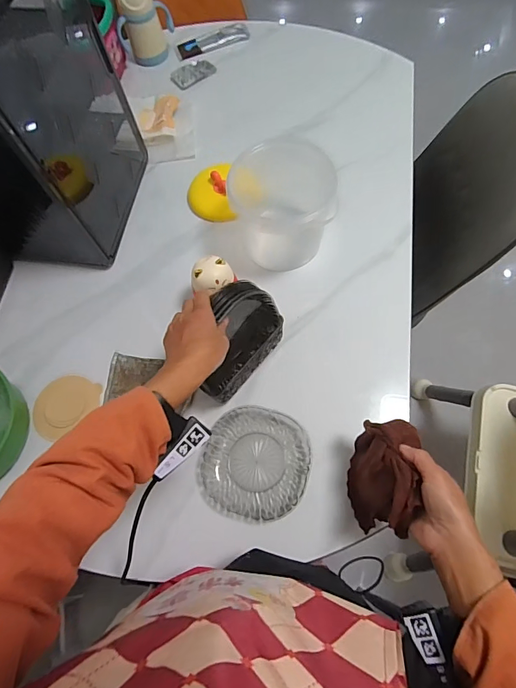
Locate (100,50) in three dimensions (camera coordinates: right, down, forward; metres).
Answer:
(-0.243, -0.453, 0.610)

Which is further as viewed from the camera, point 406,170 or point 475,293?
point 475,293

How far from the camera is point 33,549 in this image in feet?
0.900

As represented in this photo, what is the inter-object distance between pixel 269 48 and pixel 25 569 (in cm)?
110.3

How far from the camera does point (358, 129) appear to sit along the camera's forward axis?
85.0cm

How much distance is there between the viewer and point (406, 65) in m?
0.861

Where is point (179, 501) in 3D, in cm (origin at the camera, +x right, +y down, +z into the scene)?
(-11.1, 22.2, 55.4)

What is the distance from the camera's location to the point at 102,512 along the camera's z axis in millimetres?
324

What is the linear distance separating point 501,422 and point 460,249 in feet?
1.418

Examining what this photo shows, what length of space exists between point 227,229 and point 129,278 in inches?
8.03

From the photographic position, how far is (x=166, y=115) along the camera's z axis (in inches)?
31.92

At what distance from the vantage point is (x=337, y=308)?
25.81 inches

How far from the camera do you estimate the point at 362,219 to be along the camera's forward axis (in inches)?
29.58

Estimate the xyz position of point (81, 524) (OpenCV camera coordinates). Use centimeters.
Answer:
(-13.8, 14.1, 30.9)

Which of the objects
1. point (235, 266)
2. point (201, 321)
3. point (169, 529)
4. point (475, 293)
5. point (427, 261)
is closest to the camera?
point (201, 321)

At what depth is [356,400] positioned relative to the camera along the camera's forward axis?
603 millimetres

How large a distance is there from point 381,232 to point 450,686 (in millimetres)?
630

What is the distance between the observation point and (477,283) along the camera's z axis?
5.734ft

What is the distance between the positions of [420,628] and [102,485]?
1.022ft

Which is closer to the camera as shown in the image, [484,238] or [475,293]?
[484,238]

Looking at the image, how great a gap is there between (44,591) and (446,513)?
34.7cm

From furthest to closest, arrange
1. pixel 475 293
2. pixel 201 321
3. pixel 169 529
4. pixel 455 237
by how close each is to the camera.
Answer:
pixel 475 293
pixel 455 237
pixel 169 529
pixel 201 321
